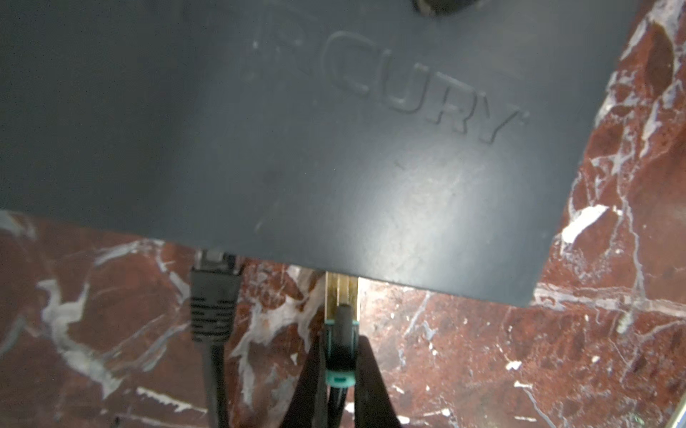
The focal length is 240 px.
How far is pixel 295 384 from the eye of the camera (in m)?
0.10

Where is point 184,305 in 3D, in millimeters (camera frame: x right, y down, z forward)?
(-55, 30, 84)

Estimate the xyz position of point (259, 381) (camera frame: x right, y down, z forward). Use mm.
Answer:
(-33, 62, 95)

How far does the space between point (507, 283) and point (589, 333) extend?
96 millimetres

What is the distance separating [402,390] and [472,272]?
0.07m

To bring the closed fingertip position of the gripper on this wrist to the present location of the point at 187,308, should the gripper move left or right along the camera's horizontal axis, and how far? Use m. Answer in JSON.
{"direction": "left", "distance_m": 0.054}

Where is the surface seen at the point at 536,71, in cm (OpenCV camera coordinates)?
(6.0, -4.1, 7.4)

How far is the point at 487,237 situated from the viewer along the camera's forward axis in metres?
0.08

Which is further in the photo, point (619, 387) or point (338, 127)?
point (619, 387)

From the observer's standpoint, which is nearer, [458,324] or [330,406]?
[330,406]

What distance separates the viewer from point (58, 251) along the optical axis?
74mm

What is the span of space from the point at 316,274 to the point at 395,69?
2.71 inches

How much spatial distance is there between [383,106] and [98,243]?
0.10m

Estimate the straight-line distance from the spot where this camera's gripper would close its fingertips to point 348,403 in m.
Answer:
0.03

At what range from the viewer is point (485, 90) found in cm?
7.2

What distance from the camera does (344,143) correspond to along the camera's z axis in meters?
0.07

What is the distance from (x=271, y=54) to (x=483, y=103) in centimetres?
6.2

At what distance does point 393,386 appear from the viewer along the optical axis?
0.356 feet

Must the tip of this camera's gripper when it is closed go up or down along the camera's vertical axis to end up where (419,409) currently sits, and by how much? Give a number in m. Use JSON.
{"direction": "down", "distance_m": 0.036}

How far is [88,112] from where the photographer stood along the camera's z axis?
0.05 metres

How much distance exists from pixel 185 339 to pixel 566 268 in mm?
170

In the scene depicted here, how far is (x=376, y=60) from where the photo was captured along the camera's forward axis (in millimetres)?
65

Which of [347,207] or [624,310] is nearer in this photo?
[347,207]

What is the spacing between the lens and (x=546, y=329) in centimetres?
12.3

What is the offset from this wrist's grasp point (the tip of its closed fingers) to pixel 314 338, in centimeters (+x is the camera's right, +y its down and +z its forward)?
(-1.0, -0.4, 0.3)

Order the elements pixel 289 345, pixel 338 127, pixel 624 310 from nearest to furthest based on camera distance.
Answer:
pixel 338 127
pixel 289 345
pixel 624 310

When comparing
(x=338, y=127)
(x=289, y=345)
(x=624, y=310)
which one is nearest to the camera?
(x=338, y=127)
